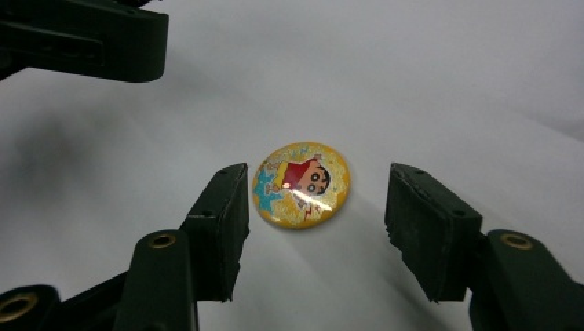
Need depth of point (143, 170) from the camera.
Approx. 162 millimetres
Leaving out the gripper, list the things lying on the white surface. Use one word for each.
Badge
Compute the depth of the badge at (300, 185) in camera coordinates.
Approx. 130 millimetres
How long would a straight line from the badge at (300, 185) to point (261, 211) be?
Approx. 21 millimetres
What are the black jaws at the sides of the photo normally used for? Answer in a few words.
Gripping and picking things up
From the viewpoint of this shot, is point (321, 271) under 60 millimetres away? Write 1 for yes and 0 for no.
0
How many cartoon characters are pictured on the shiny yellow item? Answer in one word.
One
